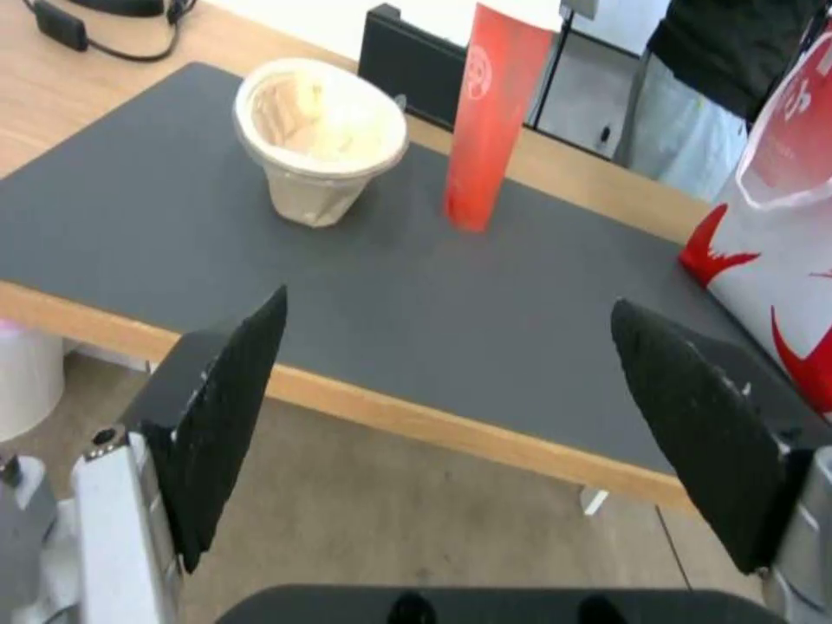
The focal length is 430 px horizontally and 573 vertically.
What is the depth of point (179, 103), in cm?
47.3
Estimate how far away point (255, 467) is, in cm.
110.4
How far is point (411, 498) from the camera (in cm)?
118.1
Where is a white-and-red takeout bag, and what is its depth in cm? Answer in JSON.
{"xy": [758, 252], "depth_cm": 49.5}
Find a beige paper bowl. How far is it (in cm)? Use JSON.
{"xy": [321, 131], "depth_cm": 46.4}
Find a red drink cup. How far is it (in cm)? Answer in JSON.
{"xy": [510, 48], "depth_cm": 38.6}
